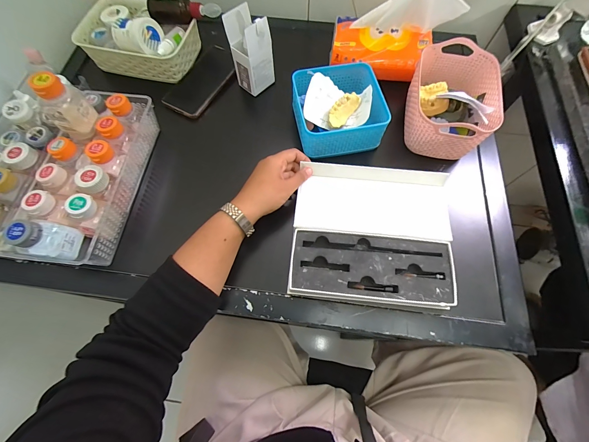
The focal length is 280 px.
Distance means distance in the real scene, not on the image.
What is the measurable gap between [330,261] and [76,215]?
0.322m

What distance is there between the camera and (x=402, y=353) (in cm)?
55.0

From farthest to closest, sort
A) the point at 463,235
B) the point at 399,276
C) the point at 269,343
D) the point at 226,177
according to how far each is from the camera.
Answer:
1. the point at 226,177
2. the point at 269,343
3. the point at 463,235
4. the point at 399,276

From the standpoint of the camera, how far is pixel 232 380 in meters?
0.436

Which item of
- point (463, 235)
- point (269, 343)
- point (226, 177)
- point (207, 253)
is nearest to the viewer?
point (207, 253)

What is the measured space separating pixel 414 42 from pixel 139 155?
488 millimetres

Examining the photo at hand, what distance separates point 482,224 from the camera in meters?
0.409

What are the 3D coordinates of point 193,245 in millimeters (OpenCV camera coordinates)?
(-122, 30, 336)

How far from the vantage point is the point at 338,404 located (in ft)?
1.454

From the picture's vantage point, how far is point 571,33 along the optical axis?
50.7 cm

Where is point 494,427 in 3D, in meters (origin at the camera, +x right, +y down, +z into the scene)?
(0.296, 0.306, 0.409)

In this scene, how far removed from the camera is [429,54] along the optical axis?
0.458m

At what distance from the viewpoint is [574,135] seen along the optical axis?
404 millimetres

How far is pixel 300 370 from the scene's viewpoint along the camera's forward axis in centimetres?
52.1

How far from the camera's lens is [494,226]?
0.407m

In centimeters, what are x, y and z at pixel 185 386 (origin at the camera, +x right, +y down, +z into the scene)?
(-17.0, 25.9, 43.3)

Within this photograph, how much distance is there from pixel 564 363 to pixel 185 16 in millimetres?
1080

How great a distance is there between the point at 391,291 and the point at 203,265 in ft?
0.781

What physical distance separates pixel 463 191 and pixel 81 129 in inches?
22.13

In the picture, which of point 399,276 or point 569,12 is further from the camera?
point 569,12

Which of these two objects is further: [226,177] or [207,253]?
[226,177]

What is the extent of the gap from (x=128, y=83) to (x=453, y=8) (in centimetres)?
57.6
